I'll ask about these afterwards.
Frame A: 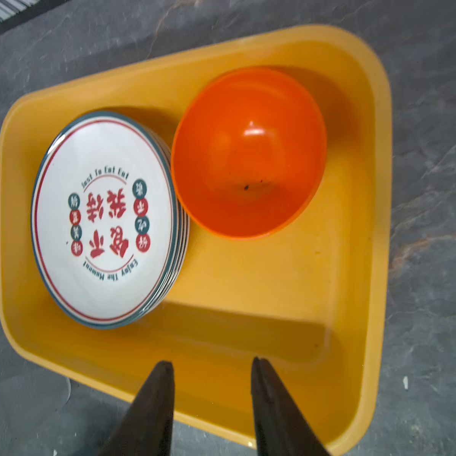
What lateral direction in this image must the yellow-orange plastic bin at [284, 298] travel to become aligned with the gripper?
left
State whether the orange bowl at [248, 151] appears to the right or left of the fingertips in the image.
right
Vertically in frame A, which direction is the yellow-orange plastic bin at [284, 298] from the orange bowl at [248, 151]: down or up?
down
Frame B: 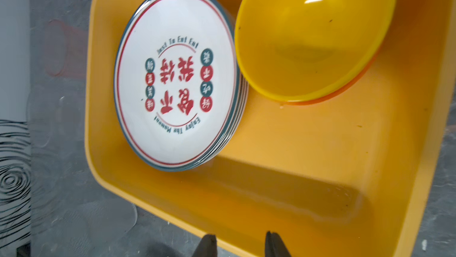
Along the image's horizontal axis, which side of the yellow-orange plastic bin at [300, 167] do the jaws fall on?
left
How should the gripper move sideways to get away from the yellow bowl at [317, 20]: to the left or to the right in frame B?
left
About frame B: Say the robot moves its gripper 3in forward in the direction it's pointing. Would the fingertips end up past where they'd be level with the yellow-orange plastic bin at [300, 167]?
no
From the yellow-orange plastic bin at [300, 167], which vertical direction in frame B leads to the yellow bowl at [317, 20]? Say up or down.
up
